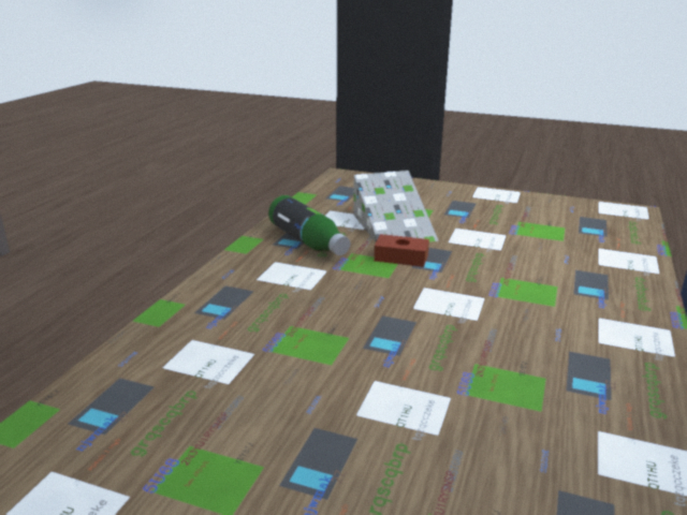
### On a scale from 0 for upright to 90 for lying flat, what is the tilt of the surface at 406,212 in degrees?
63°

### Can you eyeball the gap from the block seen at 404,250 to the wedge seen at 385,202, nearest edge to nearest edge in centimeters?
0.7 cm

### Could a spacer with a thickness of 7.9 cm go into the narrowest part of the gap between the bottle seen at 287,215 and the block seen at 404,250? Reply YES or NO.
NO

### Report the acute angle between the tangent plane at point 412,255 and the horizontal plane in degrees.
89°

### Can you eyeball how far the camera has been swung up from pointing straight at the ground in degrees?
65°

